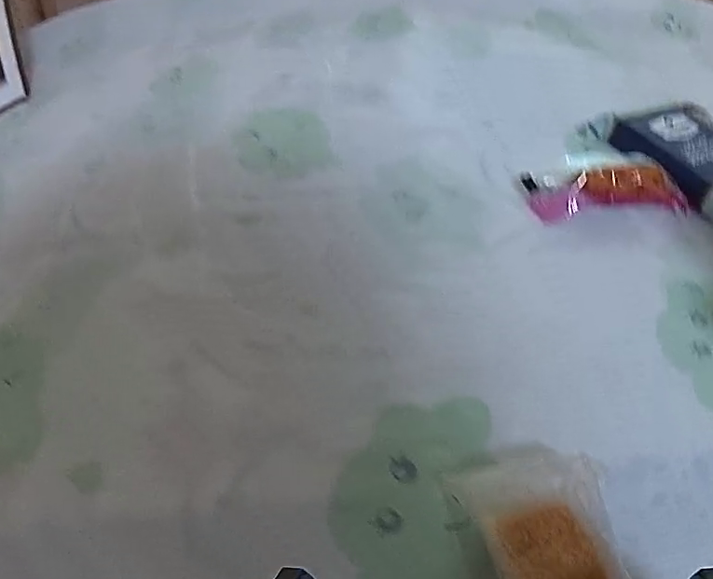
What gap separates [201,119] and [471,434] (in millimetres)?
226

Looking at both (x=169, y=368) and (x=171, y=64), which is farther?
(x=171, y=64)

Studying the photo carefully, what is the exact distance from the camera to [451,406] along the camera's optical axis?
15.7cm

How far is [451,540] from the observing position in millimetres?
130

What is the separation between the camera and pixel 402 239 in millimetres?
209

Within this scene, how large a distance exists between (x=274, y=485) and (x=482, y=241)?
11.4 cm

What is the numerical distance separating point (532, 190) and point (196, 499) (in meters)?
0.169

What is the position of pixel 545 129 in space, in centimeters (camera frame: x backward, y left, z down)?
(-26.4, -8.7, -8.2)

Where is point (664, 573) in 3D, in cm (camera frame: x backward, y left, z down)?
(-11.6, -7.6, 7.1)

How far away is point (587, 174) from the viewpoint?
21.9cm

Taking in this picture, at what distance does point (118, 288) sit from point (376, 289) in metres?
0.099

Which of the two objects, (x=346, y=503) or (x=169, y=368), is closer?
(x=346, y=503)

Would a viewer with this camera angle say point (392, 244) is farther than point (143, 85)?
No

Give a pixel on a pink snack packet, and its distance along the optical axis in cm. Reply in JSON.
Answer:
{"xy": [604, 190], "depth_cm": 21.5}

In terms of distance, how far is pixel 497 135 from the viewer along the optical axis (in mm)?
259

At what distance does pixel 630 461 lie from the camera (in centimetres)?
14.0

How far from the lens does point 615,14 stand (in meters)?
0.394

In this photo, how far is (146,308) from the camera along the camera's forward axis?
0.197 m
